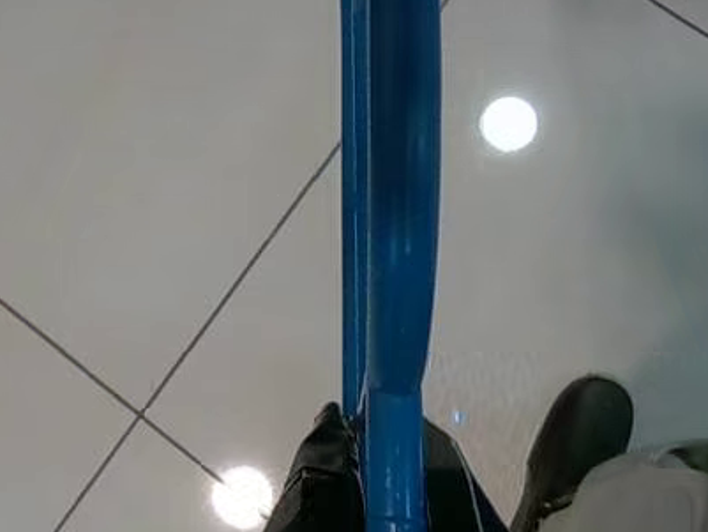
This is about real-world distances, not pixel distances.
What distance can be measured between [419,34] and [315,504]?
0.048m

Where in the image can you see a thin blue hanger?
(389, 218)

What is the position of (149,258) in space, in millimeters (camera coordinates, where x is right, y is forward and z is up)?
(-181, 635, 6)

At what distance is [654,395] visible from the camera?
0.580 metres

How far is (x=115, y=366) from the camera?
628 mm

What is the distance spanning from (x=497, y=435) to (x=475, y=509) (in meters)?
0.537

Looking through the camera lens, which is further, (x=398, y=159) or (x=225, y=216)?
(x=225, y=216)

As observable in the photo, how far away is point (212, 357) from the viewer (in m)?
0.616

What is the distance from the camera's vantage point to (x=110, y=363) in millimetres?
629

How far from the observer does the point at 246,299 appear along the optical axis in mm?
618

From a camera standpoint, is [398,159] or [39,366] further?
[39,366]

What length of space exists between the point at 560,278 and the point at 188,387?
32.7cm

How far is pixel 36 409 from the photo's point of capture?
632 millimetres

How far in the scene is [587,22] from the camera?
2.018 feet

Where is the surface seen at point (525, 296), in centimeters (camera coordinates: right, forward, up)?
(14.0, 59.8, -2.5)

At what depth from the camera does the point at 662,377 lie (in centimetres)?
58.0

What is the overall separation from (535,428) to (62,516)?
419mm
